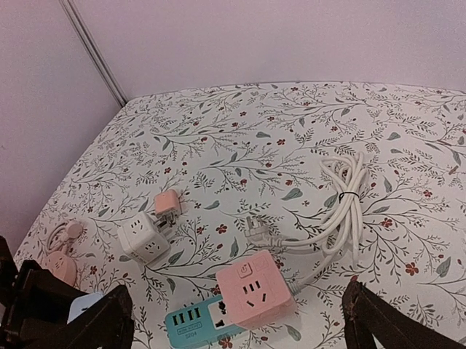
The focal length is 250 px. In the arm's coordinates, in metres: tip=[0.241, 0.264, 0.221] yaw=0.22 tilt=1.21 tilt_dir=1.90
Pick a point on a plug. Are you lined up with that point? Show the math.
Plug: at (258, 297)
Going straight down, the gripper lands at: (289, 338)
Offset right in the image ≈ -0.016 m
Offset up in the image ≈ 0.033 m
Image right, in the arm's axes = (cos(yaw), sin(yaw)) = (cos(0.22), sin(0.22)) = (0.976, 0.218)
Image up, in the arm's axes = (-sin(yaw), cos(yaw)) = (-0.218, 0.976)
Move = offset right × image right + offset up × image up = -0.016 × (0.976, 0.218) + 0.033 × (-0.218, 0.976) = (-0.023, 0.029) m
Goal = tip + move = (0.241, 0.264) + (-0.023, 0.029) = (0.218, 0.293) m
Length of the move = √((-0.023)² + 0.029²) = 0.037 m
Lined up (within 0.02 m)? 0.037 ≥ 0.02, so no
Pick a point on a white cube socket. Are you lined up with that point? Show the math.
White cube socket: at (143, 241)
Going straight down, the gripper lands at: (289, 338)
Offset right in the image ≈ -0.184 m
Offset up in the image ≈ 0.134 m
Image right, in the arm's axes = (cos(yaw), sin(yaw)) = (cos(0.22), sin(0.22)) = (0.976, 0.218)
Image up, in the arm's axes = (-sin(yaw), cos(yaw)) = (-0.218, 0.976)
Move = offset right × image right + offset up × image up = -0.184 × (0.976, 0.218) + 0.134 × (-0.218, 0.976) = (-0.209, 0.091) m
Goal = tip + move = (0.241, 0.264) + (-0.209, 0.091) = (0.032, 0.355) m
Length of the move = √((-0.209)² + 0.091²) = 0.228 m
Lined up (within 0.02 m)? 0.228 ≥ 0.02, so no
